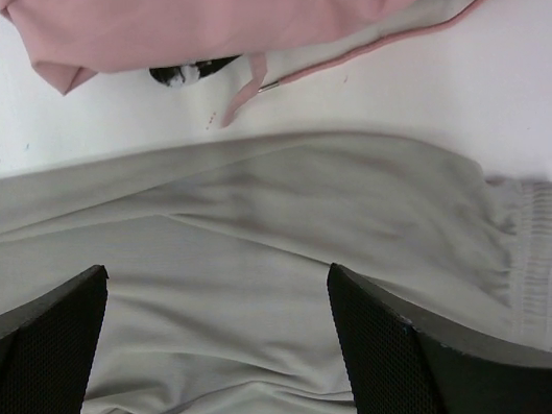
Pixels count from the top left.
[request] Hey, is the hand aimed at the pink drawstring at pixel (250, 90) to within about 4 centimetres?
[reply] Yes.
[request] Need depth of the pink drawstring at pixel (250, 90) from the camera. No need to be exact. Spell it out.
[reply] Twenty-five centimetres.
